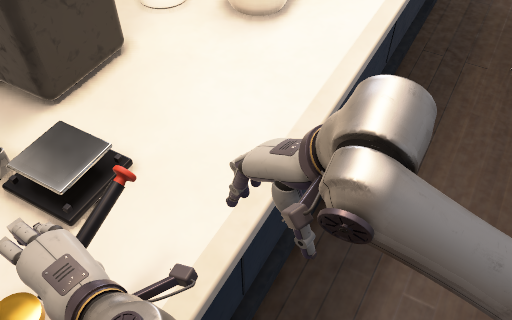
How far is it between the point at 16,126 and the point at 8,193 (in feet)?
0.63

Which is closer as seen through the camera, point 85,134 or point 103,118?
point 85,134

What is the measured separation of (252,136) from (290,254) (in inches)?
42.35

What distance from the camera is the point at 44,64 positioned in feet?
3.32

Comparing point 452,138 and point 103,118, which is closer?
point 103,118

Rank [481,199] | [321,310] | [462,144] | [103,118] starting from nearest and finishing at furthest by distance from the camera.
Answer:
[103,118], [321,310], [481,199], [462,144]

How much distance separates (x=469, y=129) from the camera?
8.125 ft

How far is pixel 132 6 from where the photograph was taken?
137.1 centimetres

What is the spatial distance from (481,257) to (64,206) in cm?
72.2

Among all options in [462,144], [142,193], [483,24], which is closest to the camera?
[142,193]

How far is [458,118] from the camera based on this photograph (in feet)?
8.31

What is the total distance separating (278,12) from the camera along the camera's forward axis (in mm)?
1348

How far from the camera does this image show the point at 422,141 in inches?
14.59

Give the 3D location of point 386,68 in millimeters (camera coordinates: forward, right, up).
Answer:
(2677, 741, 520)

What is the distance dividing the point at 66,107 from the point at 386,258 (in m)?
1.43

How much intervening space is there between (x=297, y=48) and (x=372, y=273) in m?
1.09

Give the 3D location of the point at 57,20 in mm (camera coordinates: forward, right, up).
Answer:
(997, -420, 295)

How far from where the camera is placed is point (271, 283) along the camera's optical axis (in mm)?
1874

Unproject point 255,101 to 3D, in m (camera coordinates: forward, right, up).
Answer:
(1.094, -0.001, 0.136)

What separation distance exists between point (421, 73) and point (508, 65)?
54.6cm

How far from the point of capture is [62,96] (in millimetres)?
1107

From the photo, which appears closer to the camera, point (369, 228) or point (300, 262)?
point (369, 228)

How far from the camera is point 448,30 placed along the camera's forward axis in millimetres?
3088
